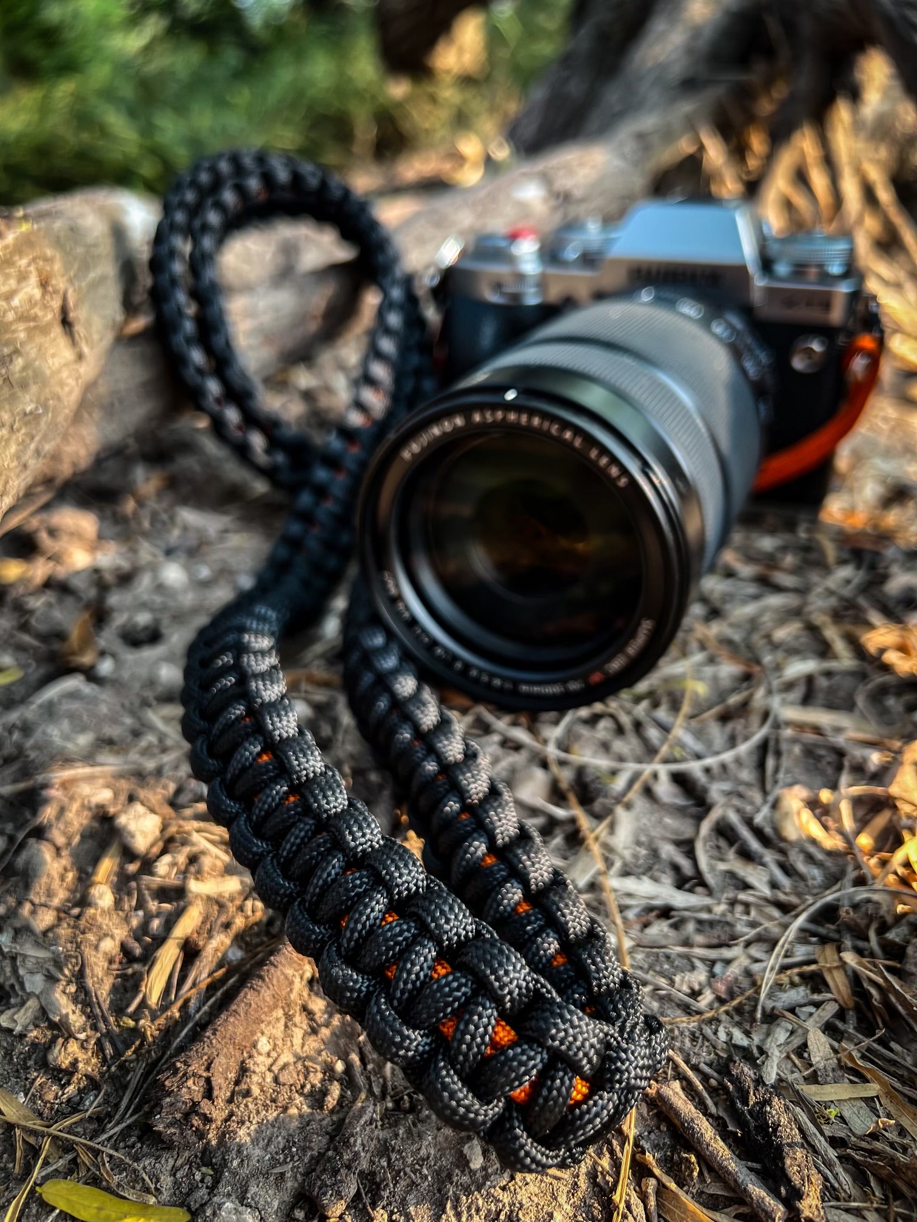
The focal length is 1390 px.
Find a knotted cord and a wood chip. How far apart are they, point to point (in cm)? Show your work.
Knotted cord: pixel (298, 827), depth ≈ 27.0 cm
Wood chip: pixel (171, 951), depth ≈ 27.9 cm
Offset across the image ≈ 3.7 cm
Depth offset = 27.9 − 27.0 = 0.9 cm
Straight-line distance = √(offset across the image² + depth offset²) = √(3.7² + 0.9²) = 3.8 cm
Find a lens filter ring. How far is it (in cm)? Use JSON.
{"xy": [494, 626], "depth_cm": 34.2}
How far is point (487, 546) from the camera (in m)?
0.344
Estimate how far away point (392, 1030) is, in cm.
24.3
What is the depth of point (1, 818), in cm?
30.3
